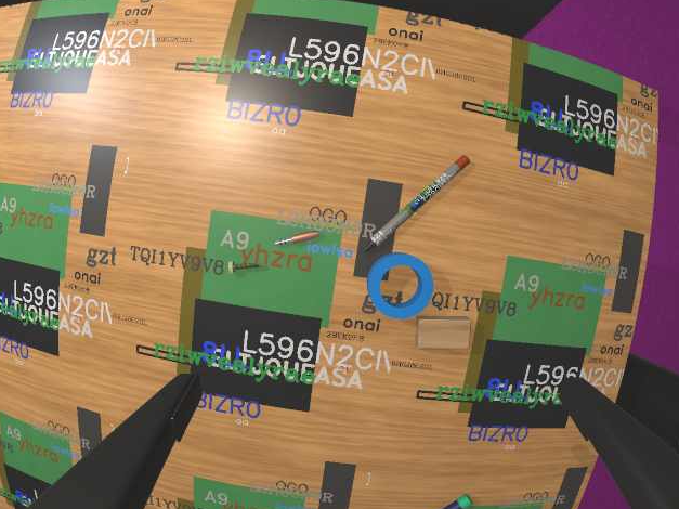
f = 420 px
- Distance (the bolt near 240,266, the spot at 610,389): 14.2 inches
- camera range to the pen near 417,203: 12.5 inches
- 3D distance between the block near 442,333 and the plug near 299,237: 5.2 inches
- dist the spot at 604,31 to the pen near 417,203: 58.1 inches
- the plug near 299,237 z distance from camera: 12.6 inches
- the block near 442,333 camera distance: 12.4 inches
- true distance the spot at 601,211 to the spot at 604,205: 0.3 inches
